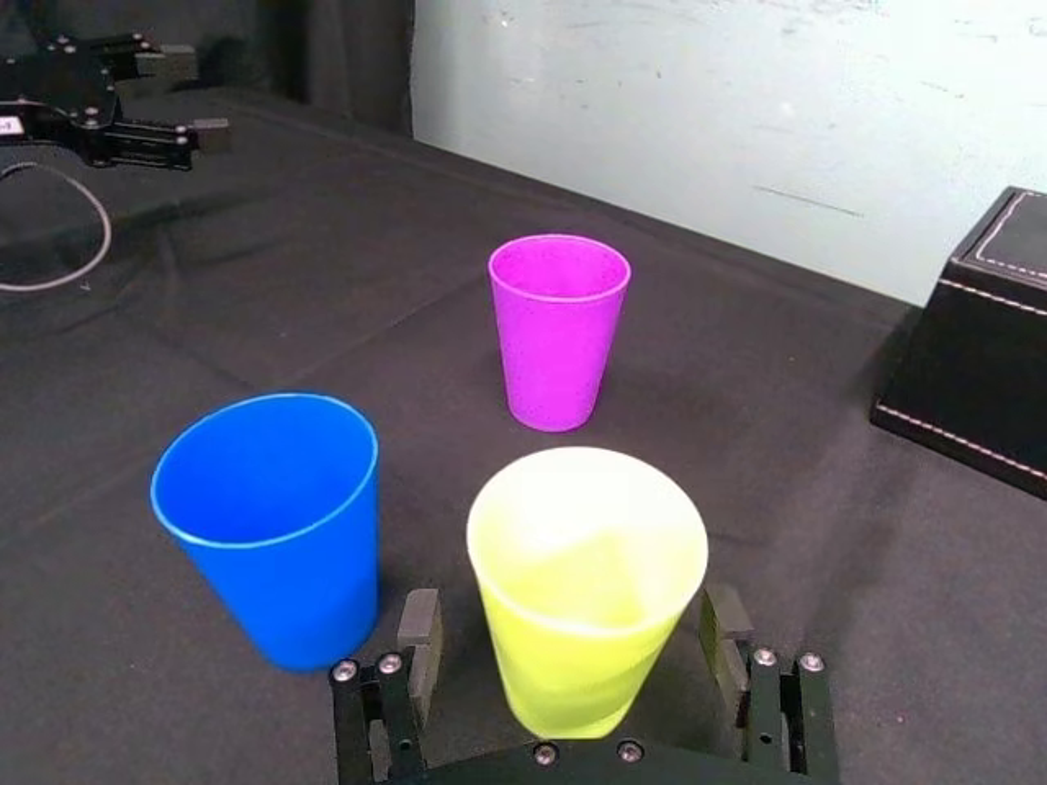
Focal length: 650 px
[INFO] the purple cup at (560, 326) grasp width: 0.053 m.
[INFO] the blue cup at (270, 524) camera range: 0.237 m.
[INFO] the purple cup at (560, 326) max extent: 0.097 m.
